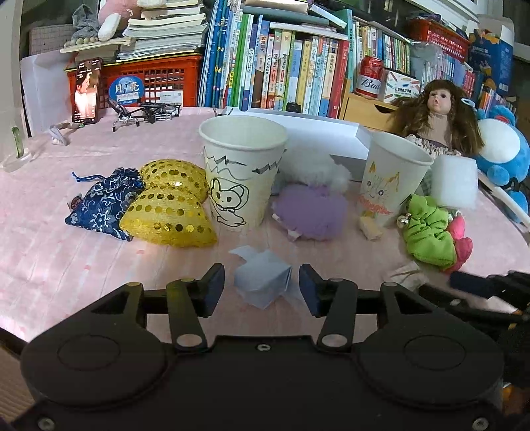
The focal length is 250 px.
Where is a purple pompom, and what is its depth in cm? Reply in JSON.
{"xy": [313, 213], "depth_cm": 21.8}
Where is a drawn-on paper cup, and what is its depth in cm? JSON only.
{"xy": [243, 147], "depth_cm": 17.0}
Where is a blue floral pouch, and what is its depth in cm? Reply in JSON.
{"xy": [100, 211], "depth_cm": 19.0}
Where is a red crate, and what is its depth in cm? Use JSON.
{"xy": [175, 72], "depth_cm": 49.4}
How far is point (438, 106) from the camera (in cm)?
44.2
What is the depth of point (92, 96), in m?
0.434
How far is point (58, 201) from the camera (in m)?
0.222
